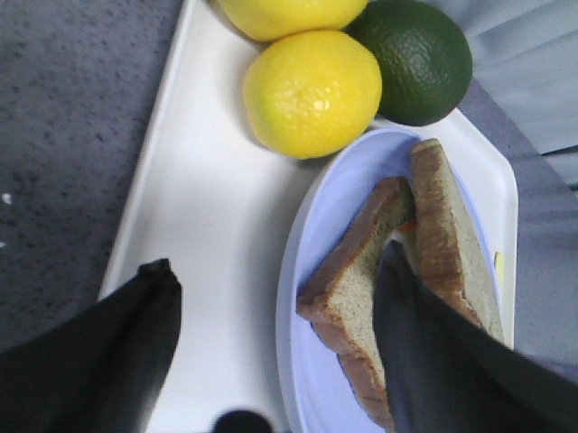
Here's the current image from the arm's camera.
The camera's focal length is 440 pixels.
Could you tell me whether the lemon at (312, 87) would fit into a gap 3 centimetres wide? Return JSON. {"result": false}
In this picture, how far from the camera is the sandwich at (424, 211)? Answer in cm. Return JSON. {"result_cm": 22.7}
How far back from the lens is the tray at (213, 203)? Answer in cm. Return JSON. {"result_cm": 21.0}
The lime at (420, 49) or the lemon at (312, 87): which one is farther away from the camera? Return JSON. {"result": "lime"}
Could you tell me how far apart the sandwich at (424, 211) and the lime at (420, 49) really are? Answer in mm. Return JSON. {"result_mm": 93}
